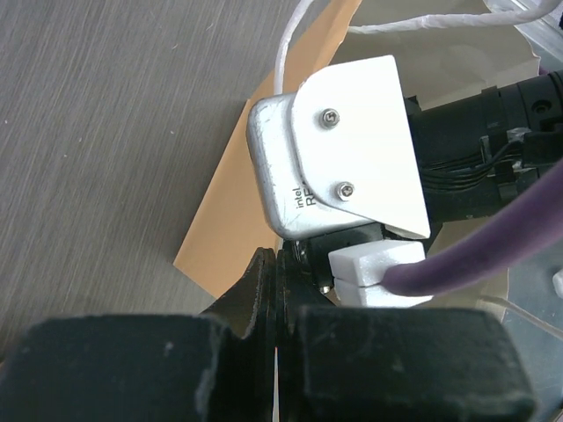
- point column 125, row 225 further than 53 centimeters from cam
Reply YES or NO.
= NO
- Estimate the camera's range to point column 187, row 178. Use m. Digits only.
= 0.388
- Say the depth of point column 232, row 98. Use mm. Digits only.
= 405
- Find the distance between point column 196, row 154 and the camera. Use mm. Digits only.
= 391
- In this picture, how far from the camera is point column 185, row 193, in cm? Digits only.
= 38.7
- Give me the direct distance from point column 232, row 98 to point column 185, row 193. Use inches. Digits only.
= 4.9
